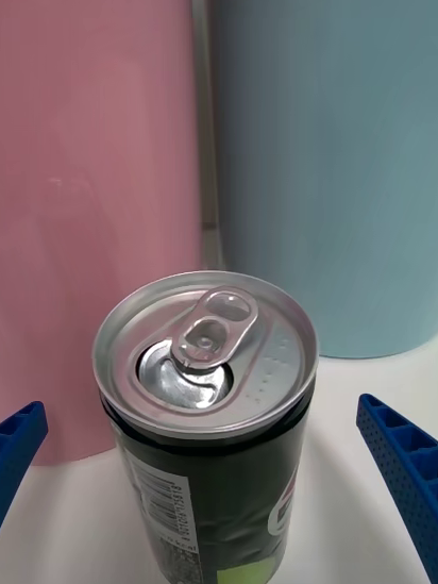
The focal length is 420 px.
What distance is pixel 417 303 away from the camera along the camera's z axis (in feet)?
0.685

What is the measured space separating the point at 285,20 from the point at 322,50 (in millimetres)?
16

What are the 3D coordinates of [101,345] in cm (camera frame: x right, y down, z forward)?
(-2.7, 1.2, 9.6)

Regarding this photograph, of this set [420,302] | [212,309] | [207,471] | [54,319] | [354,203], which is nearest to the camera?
[207,471]

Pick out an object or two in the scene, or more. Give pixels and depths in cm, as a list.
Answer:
- can (208, 429): 8.0 cm

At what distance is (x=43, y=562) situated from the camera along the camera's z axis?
15.4 centimetres

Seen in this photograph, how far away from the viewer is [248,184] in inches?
7.49

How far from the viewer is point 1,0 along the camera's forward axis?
0.087 m

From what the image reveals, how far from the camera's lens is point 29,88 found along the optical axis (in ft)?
0.321

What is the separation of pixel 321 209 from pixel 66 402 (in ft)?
0.428

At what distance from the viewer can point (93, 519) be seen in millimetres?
166

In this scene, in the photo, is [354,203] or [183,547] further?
[354,203]

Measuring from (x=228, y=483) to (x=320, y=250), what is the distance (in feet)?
0.407

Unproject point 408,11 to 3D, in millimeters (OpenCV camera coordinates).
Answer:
(58, -86, 128)

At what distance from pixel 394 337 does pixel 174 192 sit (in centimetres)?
14.2

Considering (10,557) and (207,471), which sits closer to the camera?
(207,471)

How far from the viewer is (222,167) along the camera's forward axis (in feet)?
0.662

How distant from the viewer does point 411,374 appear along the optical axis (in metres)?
0.219
